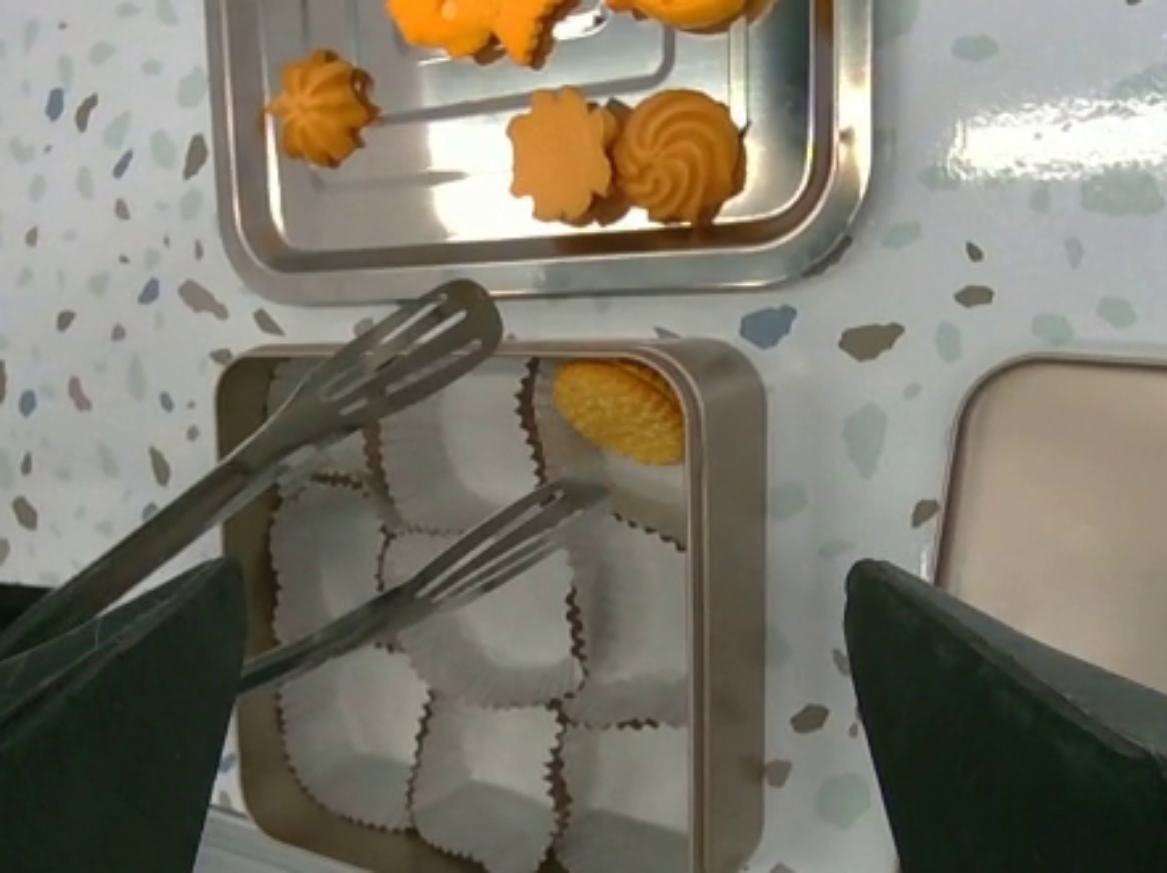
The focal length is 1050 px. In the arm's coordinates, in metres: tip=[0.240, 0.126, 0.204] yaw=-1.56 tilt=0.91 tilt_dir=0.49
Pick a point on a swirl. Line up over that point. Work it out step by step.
Swirl: pixel (681, 152)
Spot straight below the gripper: (876, 463)
Error right in the picture ≈ -0.056 m
Error up in the picture ≈ 0.095 m
Picture right, in the arm's axes = (cos(yaw), sin(yaw)) = (cos(-1.56), sin(-1.56)) = (0.011, -1.000)
Picture up, in the arm's axes = (-sin(yaw), cos(yaw)) = (1.000, 0.011)
Move = error right × picture right + error up × picture up = -0.056 × (0.011, -1.000) + 0.095 × (1.000, 0.011) = (0.094, 0.057) m
Target = tip + move = (0.240, 0.126) + (0.094, 0.057) = (0.334, 0.183) m
Distance to move = √(0.094² + 0.057²) = 0.110 m
Lined up before the move (within 0.02 m)? 0.110 ≥ 0.02, so no
